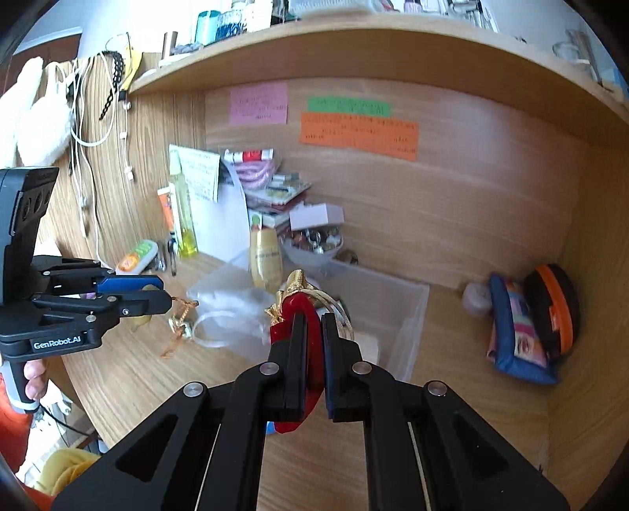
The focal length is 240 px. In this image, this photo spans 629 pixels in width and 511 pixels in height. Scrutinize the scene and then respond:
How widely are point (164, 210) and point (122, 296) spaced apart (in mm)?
399

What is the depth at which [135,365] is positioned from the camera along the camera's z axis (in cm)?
23.6

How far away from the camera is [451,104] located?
265 millimetres

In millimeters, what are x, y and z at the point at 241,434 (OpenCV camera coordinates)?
(-17, 44, 48)

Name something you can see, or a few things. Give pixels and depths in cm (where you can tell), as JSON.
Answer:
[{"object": "blue pouch", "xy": [515, 334]}, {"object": "red velvet pouch", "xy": [295, 310], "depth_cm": 12.5}, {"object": "orange-black case", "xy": [554, 310]}]

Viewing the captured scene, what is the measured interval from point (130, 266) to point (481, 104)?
665 millimetres

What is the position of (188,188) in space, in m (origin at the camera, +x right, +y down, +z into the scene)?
(-0.242, -0.145, 0.425)

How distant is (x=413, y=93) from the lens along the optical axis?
11.16 inches

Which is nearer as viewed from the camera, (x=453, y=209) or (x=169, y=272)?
(x=453, y=209)

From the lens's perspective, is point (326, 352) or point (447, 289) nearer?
point (326, 352)

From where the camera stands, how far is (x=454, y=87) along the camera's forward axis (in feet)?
0.771

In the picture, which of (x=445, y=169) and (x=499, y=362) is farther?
(x=445, y=169)

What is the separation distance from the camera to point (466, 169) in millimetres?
305

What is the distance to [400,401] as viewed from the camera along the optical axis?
0.195ft

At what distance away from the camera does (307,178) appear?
443 millimetres

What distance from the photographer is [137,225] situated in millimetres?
409

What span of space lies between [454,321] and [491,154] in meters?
0.273

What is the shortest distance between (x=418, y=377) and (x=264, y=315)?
201 millimetres
